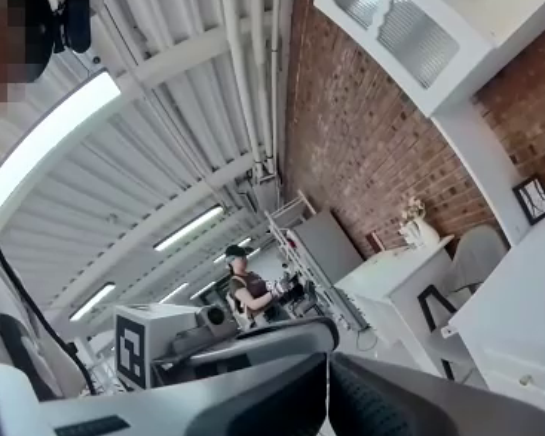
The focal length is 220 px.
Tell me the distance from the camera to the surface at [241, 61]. 1.52 m from the camera.
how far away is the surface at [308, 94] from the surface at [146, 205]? Straight line: 2.48 m.
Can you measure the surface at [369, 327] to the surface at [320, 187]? Somewhere around 1.81 m.
